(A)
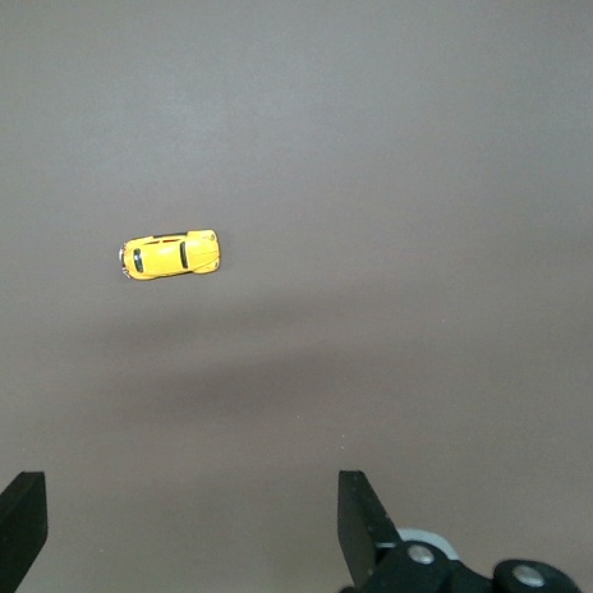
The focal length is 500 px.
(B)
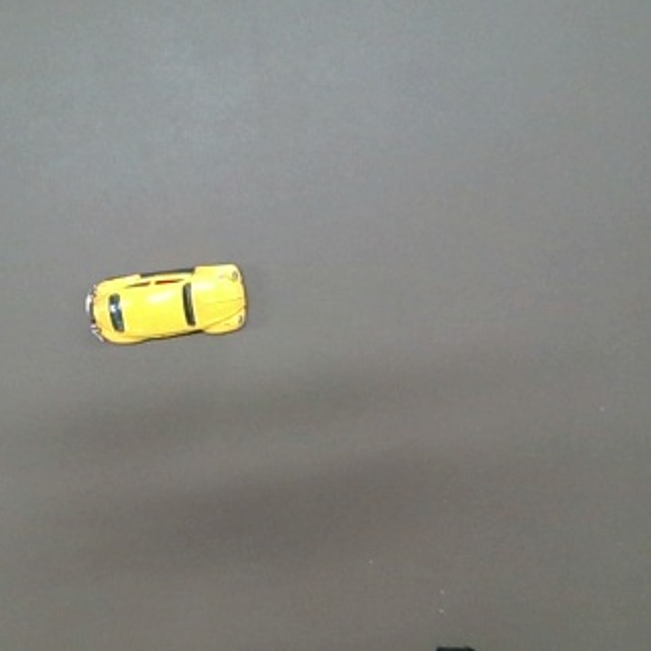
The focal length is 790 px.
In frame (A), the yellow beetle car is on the left.
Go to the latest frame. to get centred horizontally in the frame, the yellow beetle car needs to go right.
